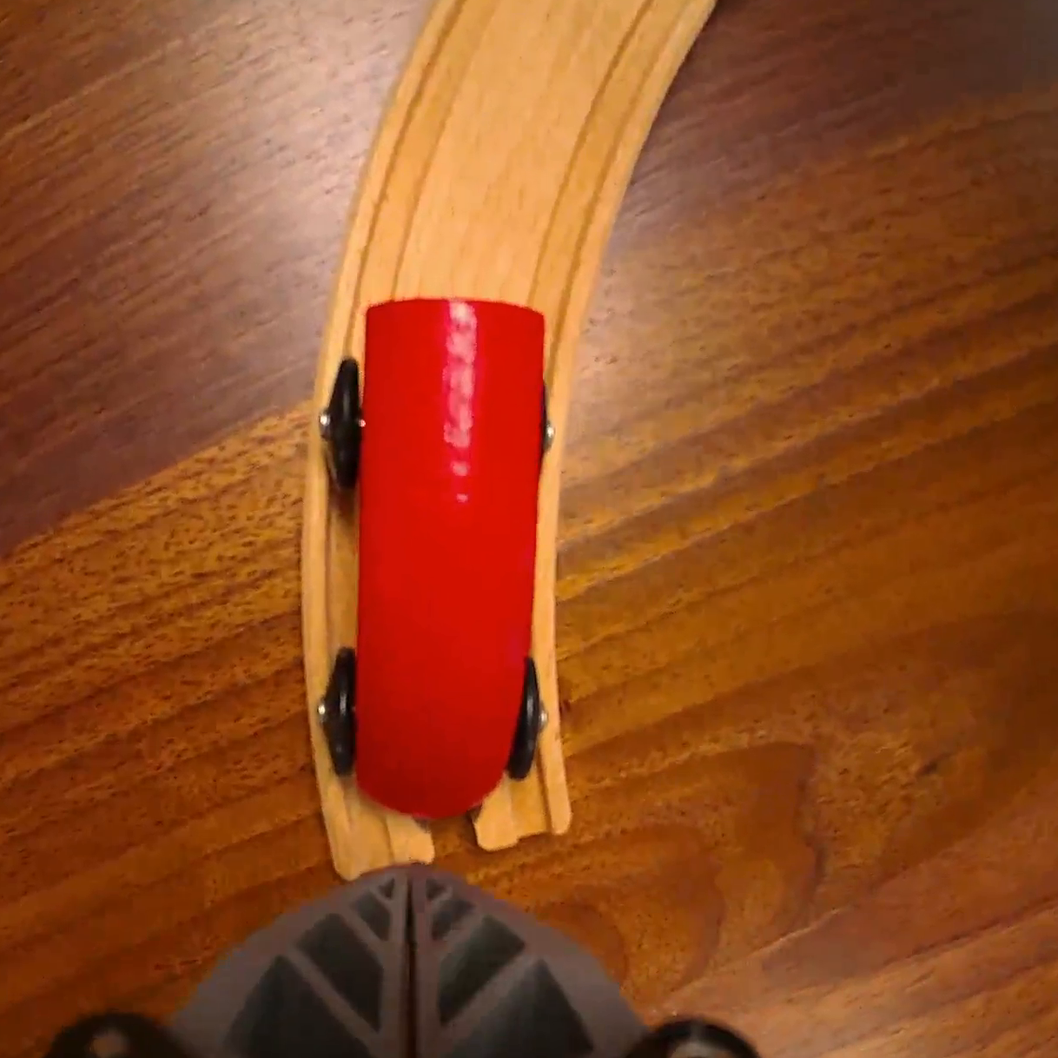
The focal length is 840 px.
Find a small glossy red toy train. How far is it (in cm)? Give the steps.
Pixel: (438, 442)
Endpoints: (434, 818), (435, 299)
Size in the image = sqrt((435 - 434)**2 + (818 - 299)**2) = 519 px
True size ~ 7.3 cm
Distance from the camera = focal length * true size / size in the image = 840 * 7.3 / 519 = 11.8 cm
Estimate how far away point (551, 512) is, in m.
0.142
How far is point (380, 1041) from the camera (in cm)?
8.2
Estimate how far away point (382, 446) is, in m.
0.115
